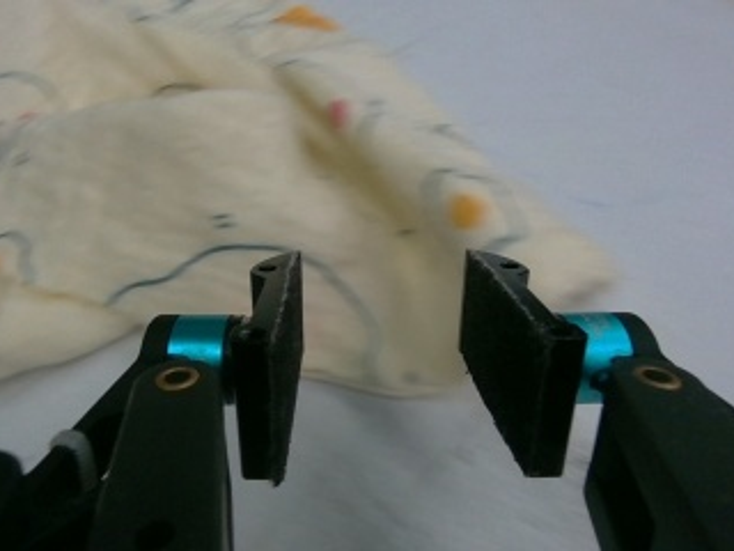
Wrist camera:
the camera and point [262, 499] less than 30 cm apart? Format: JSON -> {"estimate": true}
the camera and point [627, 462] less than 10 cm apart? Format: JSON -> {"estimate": true}
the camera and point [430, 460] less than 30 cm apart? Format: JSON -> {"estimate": true}
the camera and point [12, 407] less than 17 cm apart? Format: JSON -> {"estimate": true}
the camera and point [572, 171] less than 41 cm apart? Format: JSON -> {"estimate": true}
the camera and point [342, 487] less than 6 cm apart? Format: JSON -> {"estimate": false}
